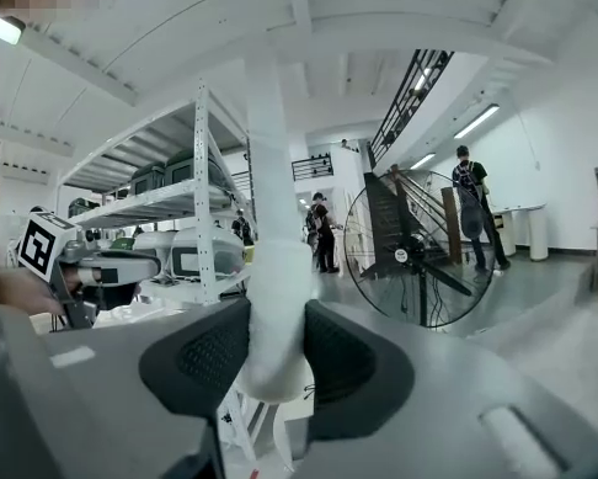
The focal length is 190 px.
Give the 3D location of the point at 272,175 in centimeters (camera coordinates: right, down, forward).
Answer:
(-15.2, -37.0, 102.6)

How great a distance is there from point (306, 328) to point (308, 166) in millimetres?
6868

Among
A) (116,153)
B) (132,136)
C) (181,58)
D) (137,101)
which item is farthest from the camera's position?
(137,101)

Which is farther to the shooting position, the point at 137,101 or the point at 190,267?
the point at 137,101

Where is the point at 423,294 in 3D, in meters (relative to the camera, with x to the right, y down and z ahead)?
(0.649, 0.301, 0.885)

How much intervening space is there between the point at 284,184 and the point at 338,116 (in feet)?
20.46

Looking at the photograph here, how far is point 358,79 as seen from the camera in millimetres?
4588

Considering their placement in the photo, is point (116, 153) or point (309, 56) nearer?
point (116, 153)

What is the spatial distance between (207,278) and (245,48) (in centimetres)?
172.0

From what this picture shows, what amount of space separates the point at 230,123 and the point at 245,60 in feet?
2.22

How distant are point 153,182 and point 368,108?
23.127 feet

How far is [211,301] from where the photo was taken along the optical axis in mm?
631

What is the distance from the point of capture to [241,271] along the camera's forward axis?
951 mm

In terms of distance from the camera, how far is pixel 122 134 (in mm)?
675

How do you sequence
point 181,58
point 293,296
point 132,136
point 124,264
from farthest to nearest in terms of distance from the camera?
point 181,58 → point 132,136 → point 124,264 → point 293,296

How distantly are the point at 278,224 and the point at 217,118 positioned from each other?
681 mm

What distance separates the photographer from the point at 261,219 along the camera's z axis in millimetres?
1038

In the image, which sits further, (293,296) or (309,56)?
(309,56)

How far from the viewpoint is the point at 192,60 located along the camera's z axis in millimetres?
1071

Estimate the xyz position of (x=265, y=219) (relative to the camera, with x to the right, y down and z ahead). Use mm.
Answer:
(-192, -110, 1038)

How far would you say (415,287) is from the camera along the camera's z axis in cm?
91.9

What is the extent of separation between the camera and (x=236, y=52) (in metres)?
1.02

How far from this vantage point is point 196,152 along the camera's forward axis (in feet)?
1.98
